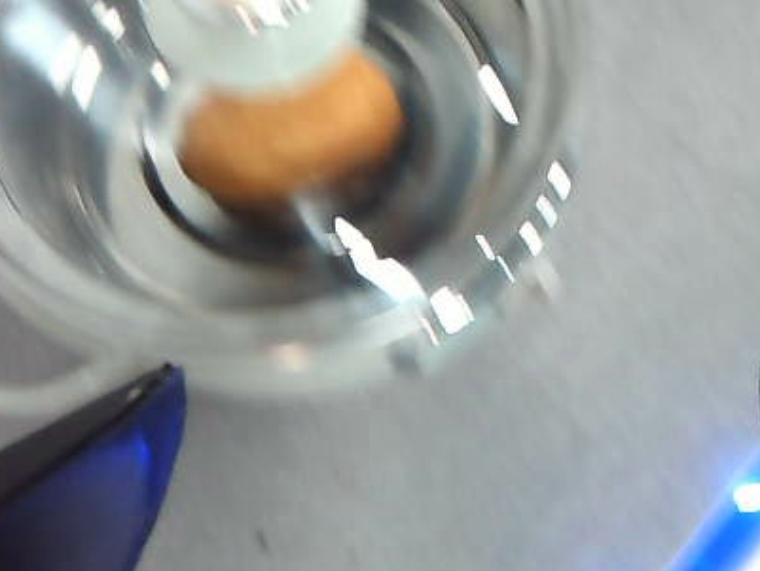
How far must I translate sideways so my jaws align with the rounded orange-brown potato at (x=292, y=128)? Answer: 7.6 cm left
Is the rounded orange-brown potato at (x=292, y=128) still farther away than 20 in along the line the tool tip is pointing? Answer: no
